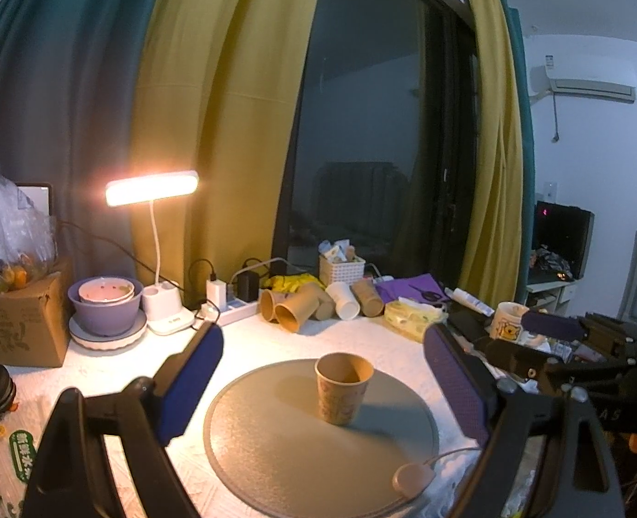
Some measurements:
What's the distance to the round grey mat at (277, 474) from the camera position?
I'd say 0.240 m.
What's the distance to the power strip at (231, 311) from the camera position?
I'd say 0.587 m.
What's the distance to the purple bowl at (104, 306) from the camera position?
I'd say 0.365 m.
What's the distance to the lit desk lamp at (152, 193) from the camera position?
I'd say 0.374 m.
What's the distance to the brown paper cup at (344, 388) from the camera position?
I'd say 0.302 m.
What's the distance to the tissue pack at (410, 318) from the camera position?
I'd say 0.570 m.
